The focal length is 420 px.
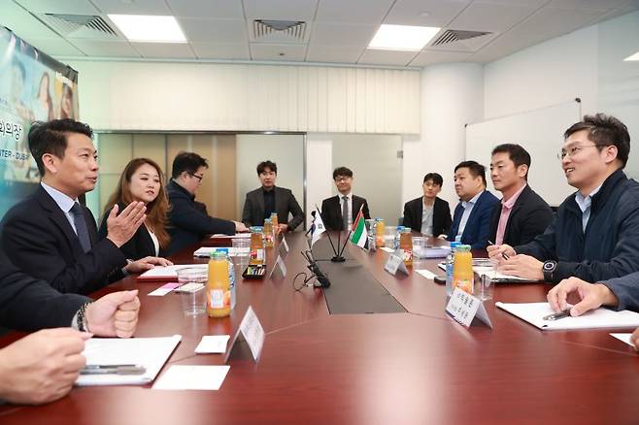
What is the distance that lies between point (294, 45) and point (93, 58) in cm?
259

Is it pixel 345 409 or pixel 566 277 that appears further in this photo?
pixel 566 277

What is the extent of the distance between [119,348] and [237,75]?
497 centimetres

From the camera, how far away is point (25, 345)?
2.57 ft

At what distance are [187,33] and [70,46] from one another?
153 cm

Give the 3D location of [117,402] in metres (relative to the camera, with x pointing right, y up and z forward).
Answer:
(-0.38, -0.36, 0.79)

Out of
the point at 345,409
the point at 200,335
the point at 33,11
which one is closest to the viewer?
the point at 345,409

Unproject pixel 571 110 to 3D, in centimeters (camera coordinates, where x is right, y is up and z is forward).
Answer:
(256, 104, 430)

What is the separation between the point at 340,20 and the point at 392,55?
130cm

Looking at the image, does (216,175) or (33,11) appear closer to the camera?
(33,11)

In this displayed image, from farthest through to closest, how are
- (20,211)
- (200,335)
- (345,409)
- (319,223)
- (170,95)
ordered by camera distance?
(170,95), (319,223), (20,211), (200,335), (345,409)

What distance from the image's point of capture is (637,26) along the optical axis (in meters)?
3.77

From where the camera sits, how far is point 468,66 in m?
5.55

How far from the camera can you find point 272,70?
5.53 meters

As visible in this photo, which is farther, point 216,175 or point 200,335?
point 216,175

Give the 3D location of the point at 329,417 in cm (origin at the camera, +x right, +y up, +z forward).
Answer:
(2, -36, 74)

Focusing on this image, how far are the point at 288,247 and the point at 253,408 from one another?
86.2 inches

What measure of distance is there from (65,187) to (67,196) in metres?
0.04

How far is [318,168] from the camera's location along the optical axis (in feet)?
19.1

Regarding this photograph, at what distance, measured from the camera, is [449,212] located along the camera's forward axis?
491 cm

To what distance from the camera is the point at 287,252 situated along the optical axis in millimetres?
2719

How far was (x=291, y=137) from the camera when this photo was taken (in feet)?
18.9

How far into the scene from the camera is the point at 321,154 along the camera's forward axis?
19.1 feet
